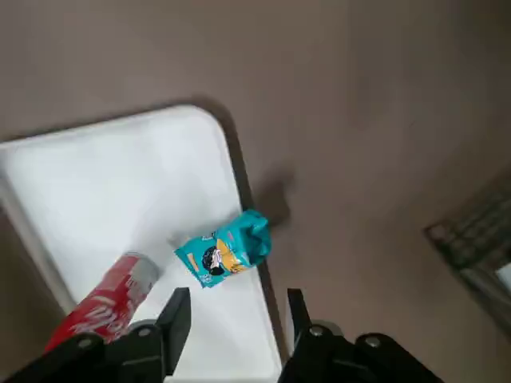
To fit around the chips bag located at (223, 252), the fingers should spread 4.6 centimetres.
